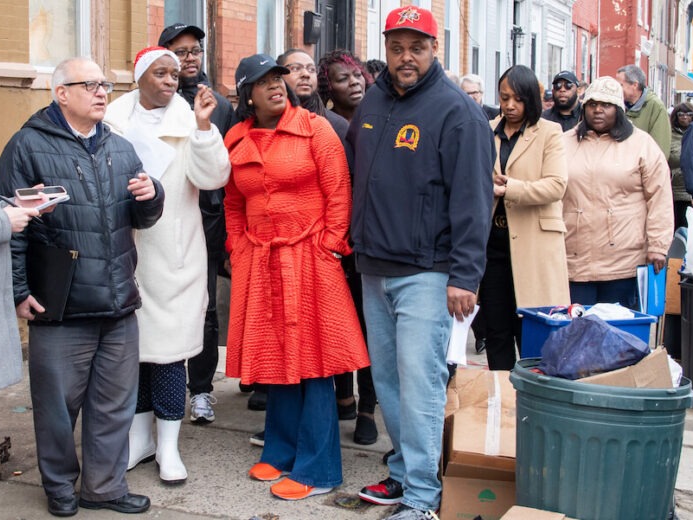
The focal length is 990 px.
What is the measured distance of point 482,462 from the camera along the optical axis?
4.29 metres

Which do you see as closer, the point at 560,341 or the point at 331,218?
the point at 560,341

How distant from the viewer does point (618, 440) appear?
3.66 m

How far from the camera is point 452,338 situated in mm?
4267

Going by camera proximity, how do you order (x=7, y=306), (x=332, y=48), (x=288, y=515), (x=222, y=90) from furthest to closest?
(x=332, y=48) → (x=222, y=90) → (x=288, y=515) → (x=7, y=306)

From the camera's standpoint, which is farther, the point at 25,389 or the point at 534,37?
the point at 534,37

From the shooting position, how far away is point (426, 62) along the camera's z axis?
420 centimetres

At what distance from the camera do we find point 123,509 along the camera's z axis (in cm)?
442

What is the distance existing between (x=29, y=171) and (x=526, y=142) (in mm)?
2668

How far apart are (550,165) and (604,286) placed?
102cm

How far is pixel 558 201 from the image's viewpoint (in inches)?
214

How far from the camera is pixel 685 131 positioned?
370 inches

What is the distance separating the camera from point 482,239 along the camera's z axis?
4.07 metres

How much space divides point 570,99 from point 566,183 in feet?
9.98

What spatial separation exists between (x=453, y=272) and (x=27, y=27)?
423cm

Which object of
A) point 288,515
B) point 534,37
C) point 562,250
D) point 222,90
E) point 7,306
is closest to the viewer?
point 7,306

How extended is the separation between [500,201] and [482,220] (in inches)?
56.2

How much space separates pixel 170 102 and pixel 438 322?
173cm

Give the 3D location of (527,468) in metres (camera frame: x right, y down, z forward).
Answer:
(0.71, 0.82, 3.88)

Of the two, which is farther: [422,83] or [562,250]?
[562,250]

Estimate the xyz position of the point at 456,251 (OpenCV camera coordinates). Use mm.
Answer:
(451, -35, 4056)

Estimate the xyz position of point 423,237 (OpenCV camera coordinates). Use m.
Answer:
(0.32, -0.09, 4.13)

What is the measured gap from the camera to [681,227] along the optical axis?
330 inches
